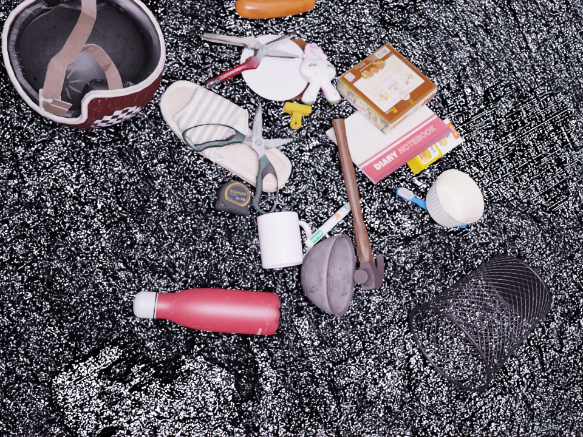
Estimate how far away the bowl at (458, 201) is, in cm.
111.1
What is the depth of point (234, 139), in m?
0.987
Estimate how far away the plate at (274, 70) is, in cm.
106.4
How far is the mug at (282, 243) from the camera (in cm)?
101.3
